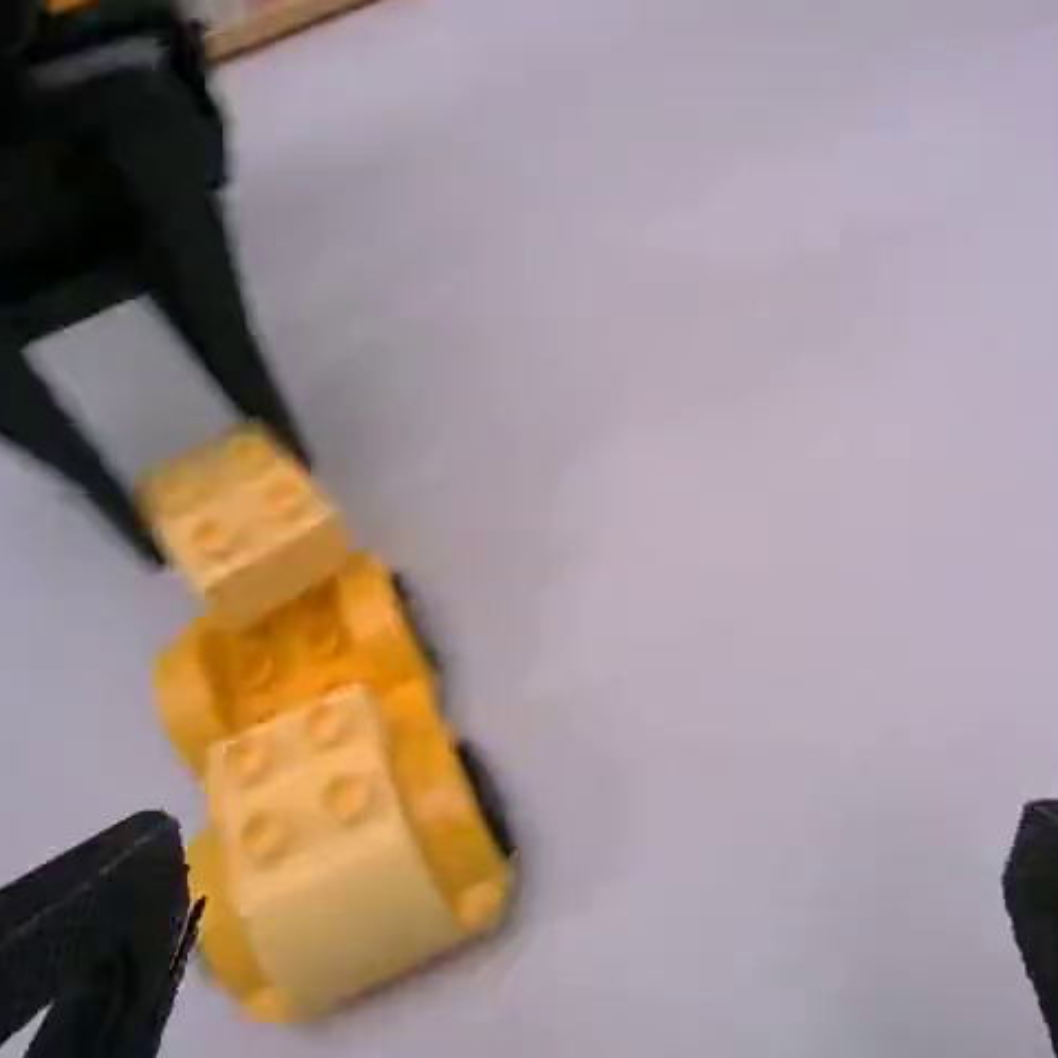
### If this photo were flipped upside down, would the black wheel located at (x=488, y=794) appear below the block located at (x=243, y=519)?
No

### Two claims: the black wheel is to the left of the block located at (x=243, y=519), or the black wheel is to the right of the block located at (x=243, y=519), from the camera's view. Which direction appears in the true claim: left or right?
Right

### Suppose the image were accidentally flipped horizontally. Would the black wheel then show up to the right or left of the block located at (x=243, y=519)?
Left

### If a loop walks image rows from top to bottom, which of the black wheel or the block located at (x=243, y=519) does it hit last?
The black wheel

